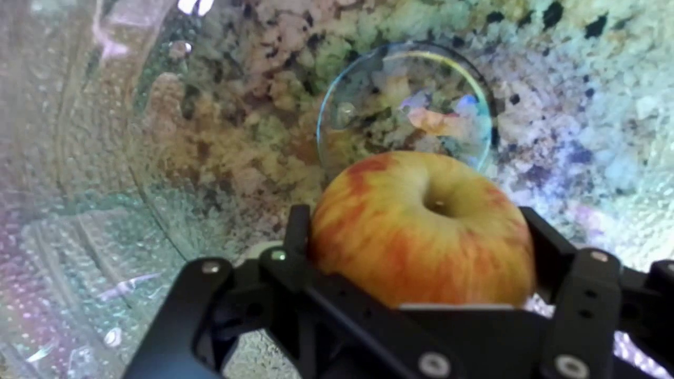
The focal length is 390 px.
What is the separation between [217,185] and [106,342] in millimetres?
131

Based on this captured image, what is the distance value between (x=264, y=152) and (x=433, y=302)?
12.5 centimetres

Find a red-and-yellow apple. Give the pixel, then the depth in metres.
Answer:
[416,248], 0.112 metres

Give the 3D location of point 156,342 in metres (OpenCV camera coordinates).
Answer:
(-0.039, 0.032, 0.082)

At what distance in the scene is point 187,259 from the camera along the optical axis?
221 millimetres

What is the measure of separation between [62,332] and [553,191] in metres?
0.299

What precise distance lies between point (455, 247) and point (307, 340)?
0.163 feet

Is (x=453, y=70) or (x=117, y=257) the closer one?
(x=453, y=70)

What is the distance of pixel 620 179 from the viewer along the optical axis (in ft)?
0.661

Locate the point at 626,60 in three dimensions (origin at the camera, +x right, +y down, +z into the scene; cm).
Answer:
(13.6, -6.2, 18.3)

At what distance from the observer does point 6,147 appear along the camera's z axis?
205mm

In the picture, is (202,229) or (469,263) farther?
(202,229)

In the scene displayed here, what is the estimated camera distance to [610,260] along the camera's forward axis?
11.5cm

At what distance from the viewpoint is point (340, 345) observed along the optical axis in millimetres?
84

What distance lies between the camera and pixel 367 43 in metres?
0.184

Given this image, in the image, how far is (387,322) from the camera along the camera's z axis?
0.081 metres

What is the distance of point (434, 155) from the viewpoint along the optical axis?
15.3cm

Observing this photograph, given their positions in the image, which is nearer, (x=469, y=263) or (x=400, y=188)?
(x=469, y=263)
